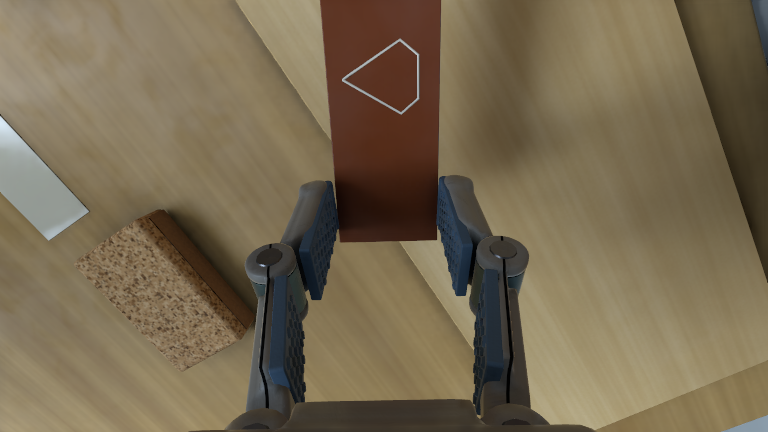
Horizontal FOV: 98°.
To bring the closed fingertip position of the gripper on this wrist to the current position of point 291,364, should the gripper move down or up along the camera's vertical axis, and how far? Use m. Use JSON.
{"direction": "down", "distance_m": 0.033}

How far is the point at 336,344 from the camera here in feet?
0.929

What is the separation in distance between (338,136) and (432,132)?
0.039 metres

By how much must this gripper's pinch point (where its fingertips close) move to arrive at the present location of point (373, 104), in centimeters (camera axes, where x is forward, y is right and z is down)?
(0.1, -0.5, -4.7)

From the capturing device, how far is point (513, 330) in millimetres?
87

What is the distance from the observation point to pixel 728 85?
0.699 ft

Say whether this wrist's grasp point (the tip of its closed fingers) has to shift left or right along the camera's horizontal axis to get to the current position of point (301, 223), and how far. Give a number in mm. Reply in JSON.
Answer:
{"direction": "left", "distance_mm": 29}

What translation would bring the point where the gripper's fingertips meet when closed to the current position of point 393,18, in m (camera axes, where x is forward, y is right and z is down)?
(-0.009, 0.002, -0.076)

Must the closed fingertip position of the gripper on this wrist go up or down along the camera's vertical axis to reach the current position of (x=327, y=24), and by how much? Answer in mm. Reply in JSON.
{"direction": "up", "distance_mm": 74}

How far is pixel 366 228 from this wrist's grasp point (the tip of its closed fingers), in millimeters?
20

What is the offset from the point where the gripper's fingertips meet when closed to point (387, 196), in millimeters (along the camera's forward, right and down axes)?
(13, 0, -11)

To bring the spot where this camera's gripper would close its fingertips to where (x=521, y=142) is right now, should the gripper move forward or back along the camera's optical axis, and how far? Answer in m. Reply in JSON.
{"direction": "forward", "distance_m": 0.071}

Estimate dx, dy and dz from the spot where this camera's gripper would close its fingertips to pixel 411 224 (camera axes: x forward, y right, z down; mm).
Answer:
(17, 11, 2)

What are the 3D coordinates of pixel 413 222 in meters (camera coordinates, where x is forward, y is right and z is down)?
(0.153, 0.013, 0.003)

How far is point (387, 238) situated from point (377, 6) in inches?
3.67

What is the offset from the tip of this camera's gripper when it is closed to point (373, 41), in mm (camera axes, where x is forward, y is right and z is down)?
(-7, -5, -69)

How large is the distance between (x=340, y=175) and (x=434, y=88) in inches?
2.07

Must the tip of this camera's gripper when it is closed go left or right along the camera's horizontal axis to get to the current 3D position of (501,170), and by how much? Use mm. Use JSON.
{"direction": "right", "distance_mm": 73}

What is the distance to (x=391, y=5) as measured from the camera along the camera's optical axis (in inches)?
4.95

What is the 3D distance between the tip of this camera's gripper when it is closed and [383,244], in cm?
11.8
